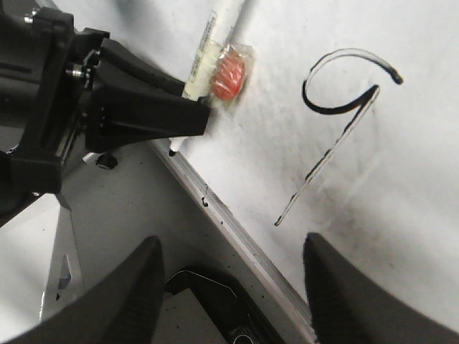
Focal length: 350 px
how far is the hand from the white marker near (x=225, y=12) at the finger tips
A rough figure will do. 6 in
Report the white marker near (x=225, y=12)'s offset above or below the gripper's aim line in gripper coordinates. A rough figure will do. 3 in up
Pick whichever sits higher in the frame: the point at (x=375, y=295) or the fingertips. the fingertips
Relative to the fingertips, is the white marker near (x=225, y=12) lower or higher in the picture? higher
